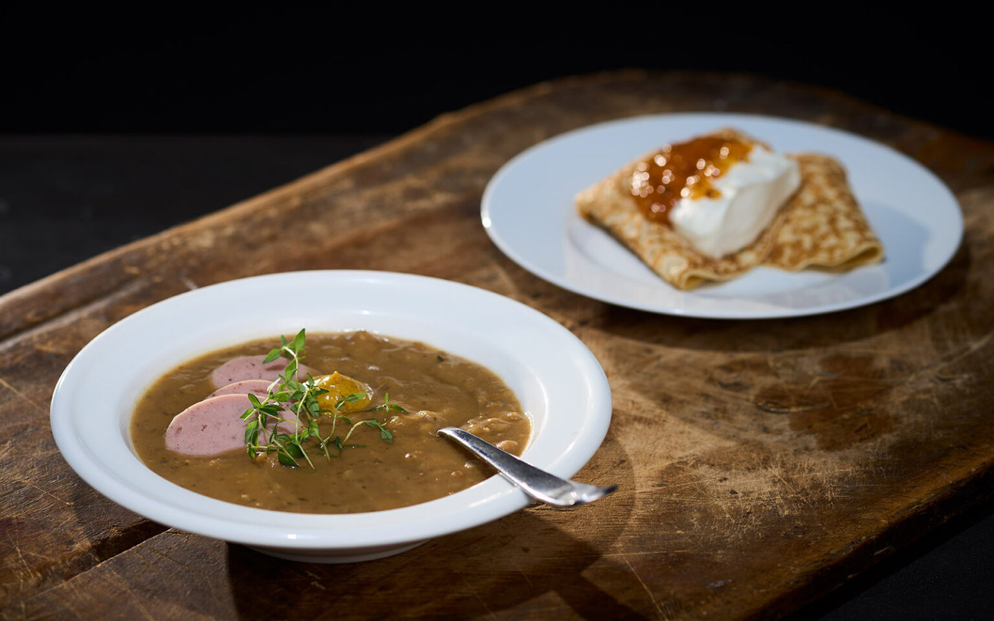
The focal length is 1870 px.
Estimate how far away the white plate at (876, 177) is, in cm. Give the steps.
Edge pixels: (480, 216), (962, 216)
Real size ≈ 26.7 cm
Size in pixels = 962 − 480 = 482 px
Depth = focal length × real size ÷ size in pixels = 1870 × 26.7 ÷ 482 = 103.6 cm
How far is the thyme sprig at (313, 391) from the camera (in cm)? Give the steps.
Edge pixels: (271, 350), (391, 441)
Real size ≈ 6.1 cm
Size in pixels = √((391 − 271)² + (441 − 350)²) = 151 px
Depth = focal length × real size ÷ size in pixels = 1870 × 6.1 ÷ 151 = 75.5 cm
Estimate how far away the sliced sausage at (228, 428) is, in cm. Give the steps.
Edge pixels: (164, 443), (290, 410)
Real size ≈ 5.2 cm
Size in pixels = √((290 − 164)² + (443 − 410)²) = 130 px
Depth = focal length × real size ÷ size in pixels = 1870 × 5.2 ÷ 130 = 74.8 cm
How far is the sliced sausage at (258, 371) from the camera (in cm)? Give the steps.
Edge pixels: (210, 376), (307, 368)
Real size ≈ 4.2 cm
Size in pixels = √((307 − 210)² + (376 − 368)²) = 97 px
Depth = focal length × real size ÷ size in pixels = 1870 × 4.2 ÷ 97 = 81.0 cm
